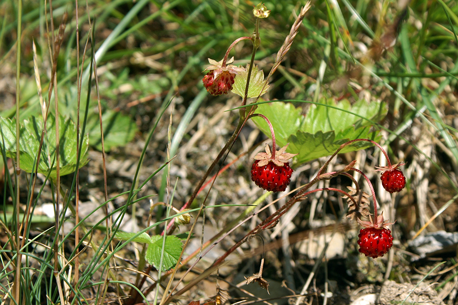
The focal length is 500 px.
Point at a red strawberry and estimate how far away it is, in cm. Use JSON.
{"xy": [272, 169], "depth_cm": 13.8}
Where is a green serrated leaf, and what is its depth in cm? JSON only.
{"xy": [321, 127], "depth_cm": 17.5}
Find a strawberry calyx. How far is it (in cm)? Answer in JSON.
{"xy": [274, 156], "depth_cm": 13.9}
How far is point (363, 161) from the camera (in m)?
0.210
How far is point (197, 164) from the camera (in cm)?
23.4
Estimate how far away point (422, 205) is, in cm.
20.1
